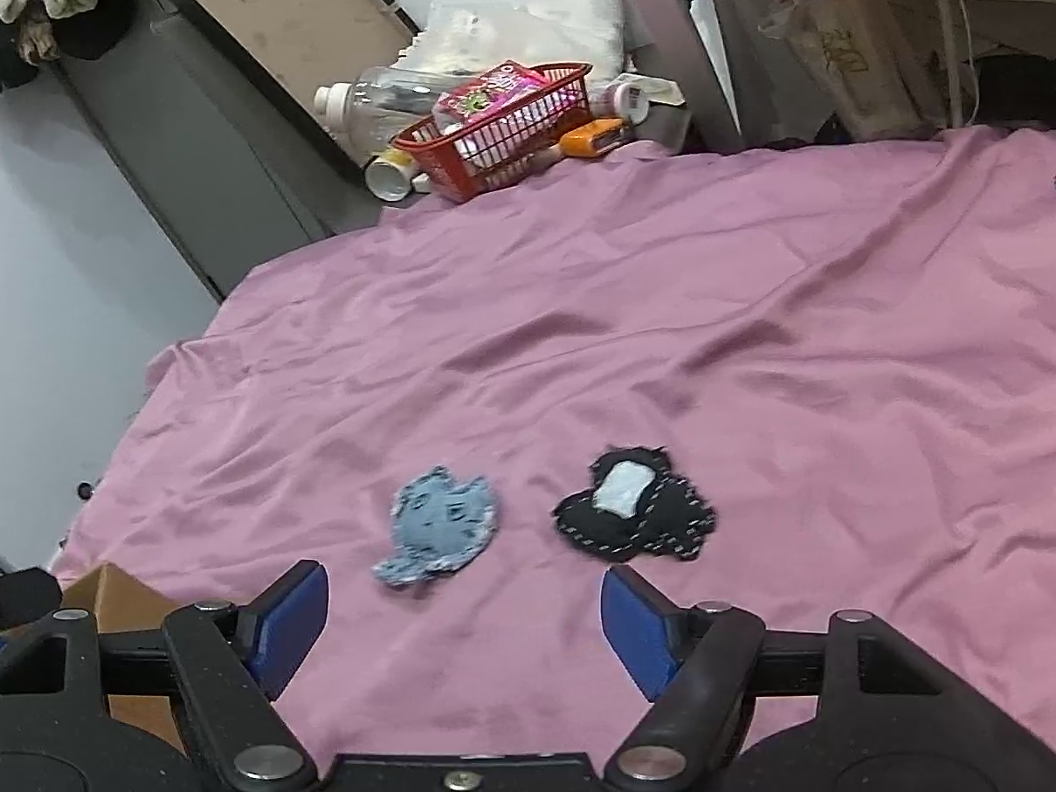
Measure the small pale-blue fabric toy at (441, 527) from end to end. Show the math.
Physical size ≈ 5.7 cm
Opposite edges: (425, 584), (456, 476)
Apparent size = √((456 - 425)² + (584 - 476)²) = 112 px
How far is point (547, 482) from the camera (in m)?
0.308
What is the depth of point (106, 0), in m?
0.926
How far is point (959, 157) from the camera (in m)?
0.314
